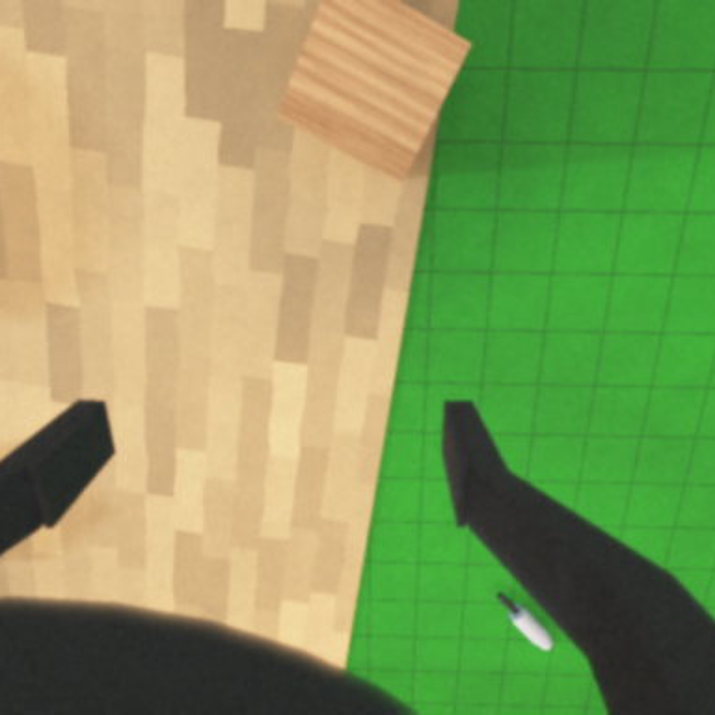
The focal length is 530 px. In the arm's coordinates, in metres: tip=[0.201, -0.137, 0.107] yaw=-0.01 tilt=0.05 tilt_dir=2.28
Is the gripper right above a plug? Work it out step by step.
Plug: at (526, 622)
Spot straight below the gripper: (326, 312)
Gap right in the image: about 0.090 m
Gap up in the image: about -0.149 m
Image right, in the arm's axes = (cos(yaw), sin(yaw)) = (cos(-0.01), sin(-0.01)) = (1.000, -0.010)
Image up, in the arm's axes = (-sin(yaw), cos(yaw)) = (0.010, 1.000)
Move = gap right * image right + gap up * image up = 0.090 * (1.000, -0.010) + (-0.149) * (0.010, 1.000) = (0.089, -0.150) m
New position = tip + move = (0.201, -0.137) + (0.089, -0.150) = (0.290, -0.287) m
Length of the move = sqrt(0.089^2 + (-0.150)^2) = 0.174 m
Lined up (within 0.02 m)? 0.174 >= 0.02, so no
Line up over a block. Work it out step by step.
Block: at (373, 80)
Spot straight below the gripper: (326, 312)
Gap right in the image: about 0.019 m
Gap up in the image: about 0.076 m
Image right, in the arm's axes = (cos(yaw), sin(yaw)) = (cos(-0.01), sin(-0.01)) = (1.000, -0.010)
Image up, in the arm's axes = (-sin(yaw), cos(yaw)) = (0.010, 1.000)
Move = gap right * image right + gap up * image up = 0.019 * (1.000, -0.010) + 0.076 * (0.010, 1.000) = (0.020, 0.076) m
New position = tip + move = (0.201, -0.137) + (0.020, 0.076) = (0.221, -0.061) m
Length of the move = sqrt(0.020^2 + 0.076^2) = 0.079 m
Lined up before the move (within 0.02 m)? 0.079 >= 0.02, so no
